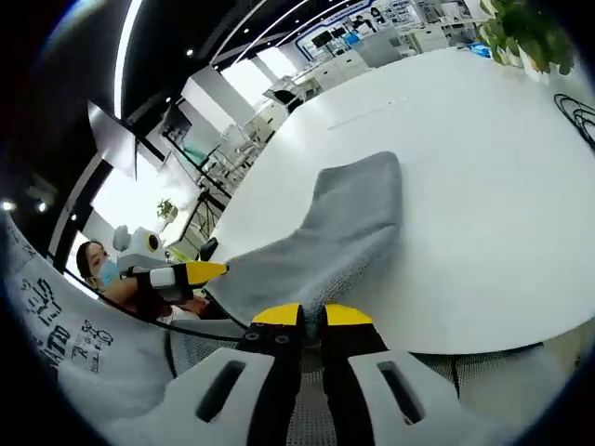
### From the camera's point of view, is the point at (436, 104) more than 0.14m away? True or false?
true

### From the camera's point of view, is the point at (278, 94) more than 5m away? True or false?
false

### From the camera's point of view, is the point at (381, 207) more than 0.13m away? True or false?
true

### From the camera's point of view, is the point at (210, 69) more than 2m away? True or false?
true

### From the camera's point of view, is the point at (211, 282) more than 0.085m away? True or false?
true

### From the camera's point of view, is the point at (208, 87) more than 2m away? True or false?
true

